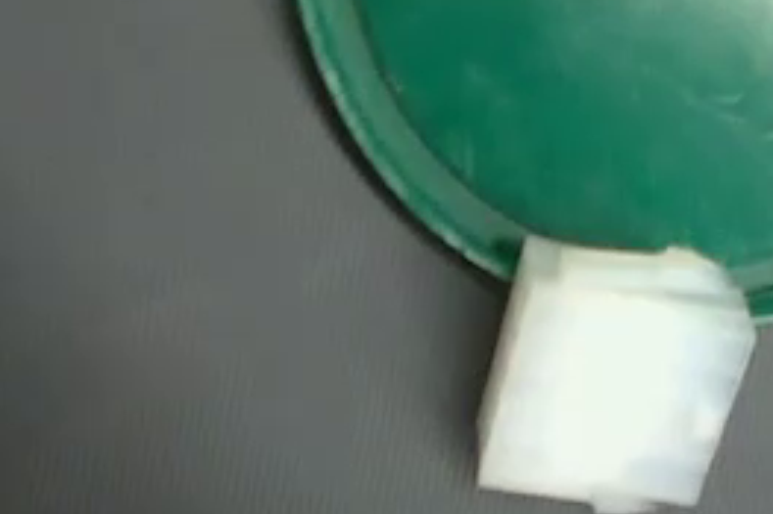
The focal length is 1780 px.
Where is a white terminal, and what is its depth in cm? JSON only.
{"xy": [627, 348], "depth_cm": 18.5}
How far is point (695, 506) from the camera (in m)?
0.204
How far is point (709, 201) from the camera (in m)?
0.196
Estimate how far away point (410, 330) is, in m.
0.197
